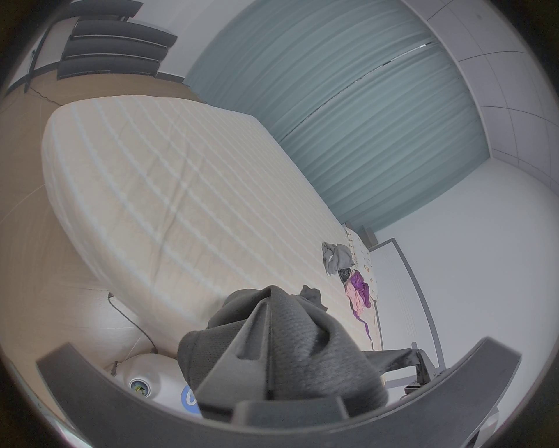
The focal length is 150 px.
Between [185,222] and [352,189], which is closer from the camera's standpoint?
[185,222]

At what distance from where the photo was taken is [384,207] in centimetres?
168.3

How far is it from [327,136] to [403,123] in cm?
88.1

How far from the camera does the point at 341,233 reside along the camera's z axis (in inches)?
55.11

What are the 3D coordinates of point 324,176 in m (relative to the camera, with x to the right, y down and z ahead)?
(0.538, -0.560, 1.687)

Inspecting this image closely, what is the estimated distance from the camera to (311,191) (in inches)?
52.26

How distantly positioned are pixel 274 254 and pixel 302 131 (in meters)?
1.503

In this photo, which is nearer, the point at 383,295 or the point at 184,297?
the point at 184,297

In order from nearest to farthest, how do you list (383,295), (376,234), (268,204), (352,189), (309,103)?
(268,204)
(383,295)
(309,103)
(352,189)
(376,234)

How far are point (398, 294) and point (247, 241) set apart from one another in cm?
143.7

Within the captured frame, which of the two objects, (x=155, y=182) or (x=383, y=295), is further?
(x=383, y=295)

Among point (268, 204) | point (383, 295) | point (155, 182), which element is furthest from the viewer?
point (383, 295)

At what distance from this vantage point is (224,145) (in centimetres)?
59.0

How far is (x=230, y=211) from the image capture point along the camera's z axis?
0.439m

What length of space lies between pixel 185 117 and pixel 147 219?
0.496 metres

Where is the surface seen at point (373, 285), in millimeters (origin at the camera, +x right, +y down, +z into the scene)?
(850, 554, 1155)

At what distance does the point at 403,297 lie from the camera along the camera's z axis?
3.249 ft

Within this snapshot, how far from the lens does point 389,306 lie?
3.390ft

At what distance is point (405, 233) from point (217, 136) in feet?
6.797

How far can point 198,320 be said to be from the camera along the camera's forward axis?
0.234 m

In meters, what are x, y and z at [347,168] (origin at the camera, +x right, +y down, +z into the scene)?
(0.777, -0.632, 1.571)

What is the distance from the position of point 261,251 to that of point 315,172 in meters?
1.493

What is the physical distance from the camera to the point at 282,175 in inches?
36.82
